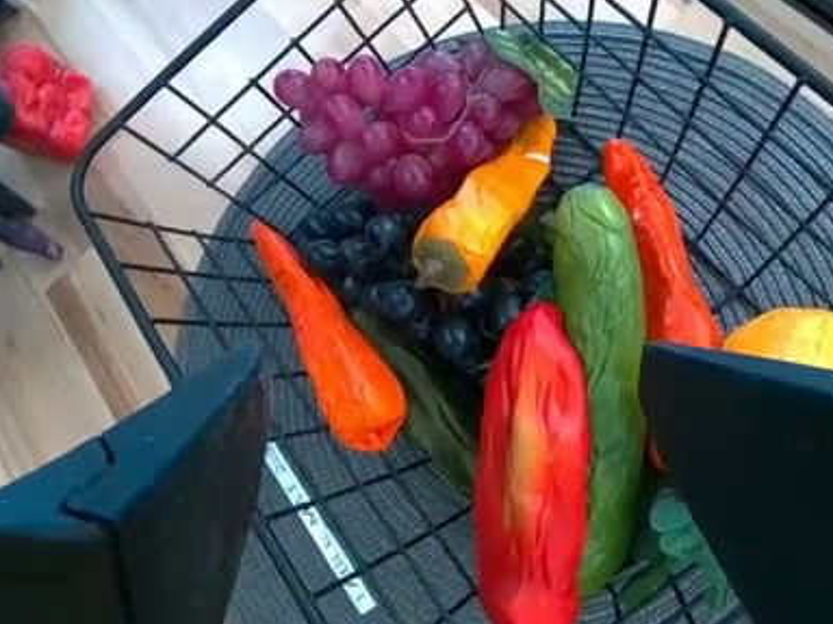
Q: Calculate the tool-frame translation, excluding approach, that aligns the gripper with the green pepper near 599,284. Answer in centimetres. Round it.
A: Move 7 cm right and 5 cm down.
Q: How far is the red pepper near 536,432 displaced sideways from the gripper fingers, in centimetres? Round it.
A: About 4 cm right, I think.
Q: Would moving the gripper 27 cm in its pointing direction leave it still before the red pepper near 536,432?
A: nope
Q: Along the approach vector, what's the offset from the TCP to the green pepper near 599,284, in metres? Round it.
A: 0.16 m ahead.
